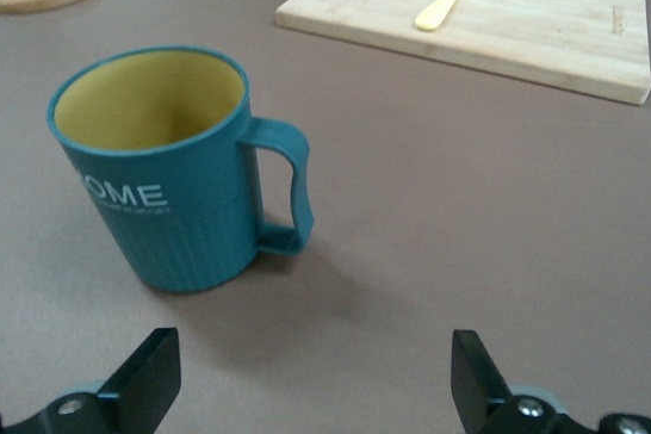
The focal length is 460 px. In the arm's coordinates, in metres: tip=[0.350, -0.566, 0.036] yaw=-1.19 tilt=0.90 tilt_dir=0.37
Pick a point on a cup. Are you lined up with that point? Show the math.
Cup: pixel (159, 135)
Spot straight below the gripper: (319, 407)
Offset right in the picture: about -0.089 m
Offset up in the picture: about 0.124 m
Picture right, in the arm's axes = (cos(yaw), sin(yaw)) = (cos(-1.19), sin(-1.19)) = (0.372, -0.928)
Picture up, in the arm's axes = (-sin(yaw), cos(yaw)) = (0.928, 0.372)
Move = offset right * picture right + offset up * picture up = -0.089 * (0.372, -0.928) + 0.124 * (0.928, 0.372) = (0.082, 0.129) m
New position = tip + move = (0.350, -0.566) + (0.082, 0.129) = (0.432, -0.437) m
Length of the move = sqrt(0.082^2 + 0.129^2) = 0.153 m
Lined up (within 0.02 m)? 0.153 >= 0.02, so no
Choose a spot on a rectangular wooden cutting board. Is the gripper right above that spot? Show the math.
Rectangular wooden cutting board: pixel (570, 30)
Spot straight below the gripper: (319, 407)
Offset right in the picture: about 0.219 m
Offset up in the picture: about 0.321 m
Picture right, in the arm's axes = (cos(yaw), sin(yaw)) = (cos(-1.19), sin(-1.19)) = (0.372, -0.928)
Picture up, in the arm's axes = (-sin(yaw), cos(yaw)) = (0.928, 0.372)
Move = offset right * picture right + offset up * picture up = 0.219 * (0.372, -0.928) + 0.321 * (0.928, 0.372) = (0.379, -0.084) m
New position = tip + move = (0.350, -0.566) + (0.379, -0.084) = (0.729, -0.650) m
Length of the move = sqrt(0.379^2 + (-0.084)^2) = 0.388 m
Lined up (within 0.02 m)? 0.388 >= 0.02, so no
